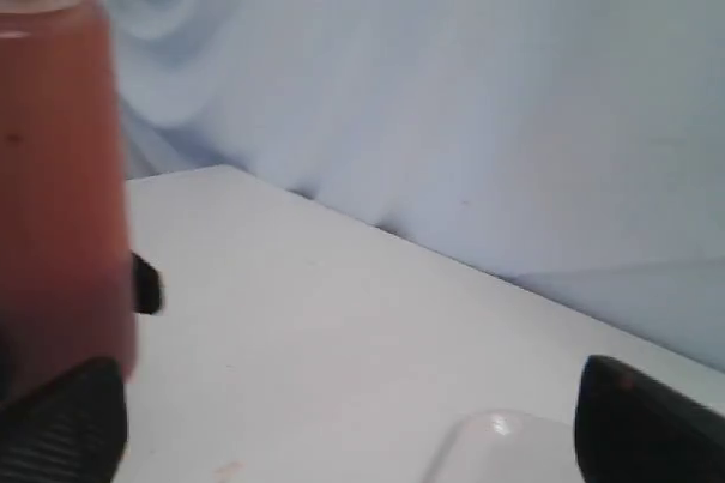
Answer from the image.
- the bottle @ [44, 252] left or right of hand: Left.
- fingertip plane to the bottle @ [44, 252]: 0.076 m.
